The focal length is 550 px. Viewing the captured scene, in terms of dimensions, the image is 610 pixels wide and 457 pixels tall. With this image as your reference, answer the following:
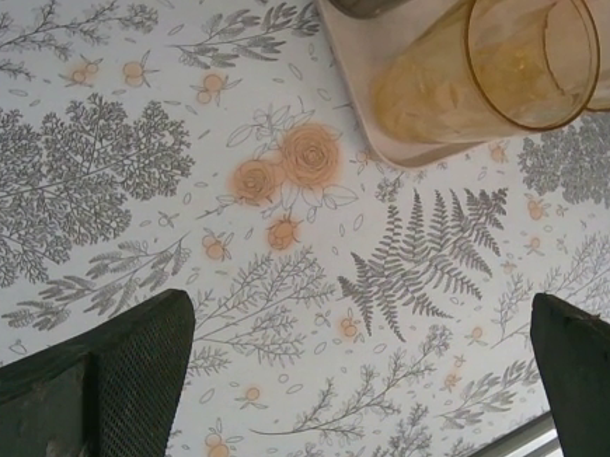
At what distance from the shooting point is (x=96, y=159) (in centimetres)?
33.9

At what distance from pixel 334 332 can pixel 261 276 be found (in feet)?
0.215

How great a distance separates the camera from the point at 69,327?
13.19 inches

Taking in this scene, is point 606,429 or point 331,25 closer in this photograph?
point 606,429

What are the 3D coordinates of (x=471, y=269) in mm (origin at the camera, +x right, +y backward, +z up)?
(129, -415, -32)

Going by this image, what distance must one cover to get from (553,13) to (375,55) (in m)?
0.133

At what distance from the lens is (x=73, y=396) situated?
0.301ft

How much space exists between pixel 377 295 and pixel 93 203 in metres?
0.196

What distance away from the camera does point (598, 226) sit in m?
0.452

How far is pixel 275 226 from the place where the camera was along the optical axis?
37.0cm

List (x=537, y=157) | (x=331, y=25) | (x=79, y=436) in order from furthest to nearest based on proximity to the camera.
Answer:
(x=537, y=157)
(x=331, y=25)
(x=79, y=436)

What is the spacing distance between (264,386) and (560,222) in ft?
0.896

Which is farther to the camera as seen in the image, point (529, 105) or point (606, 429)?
point (529, 105)

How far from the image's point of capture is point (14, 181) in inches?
12.86

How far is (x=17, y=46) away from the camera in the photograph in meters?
0.326

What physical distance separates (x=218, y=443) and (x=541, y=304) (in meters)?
0.281

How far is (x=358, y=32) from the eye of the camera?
38.2 centimetres

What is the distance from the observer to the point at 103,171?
13.38 inches

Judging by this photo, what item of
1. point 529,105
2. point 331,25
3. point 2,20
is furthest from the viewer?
point 331,25

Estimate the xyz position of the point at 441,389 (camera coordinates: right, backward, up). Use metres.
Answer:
(0.103, -0.408, -0.122)

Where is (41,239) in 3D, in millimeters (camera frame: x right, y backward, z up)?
(-152, -331, -6)

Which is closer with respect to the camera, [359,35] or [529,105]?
[529,105]

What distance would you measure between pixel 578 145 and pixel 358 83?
8.11 inches
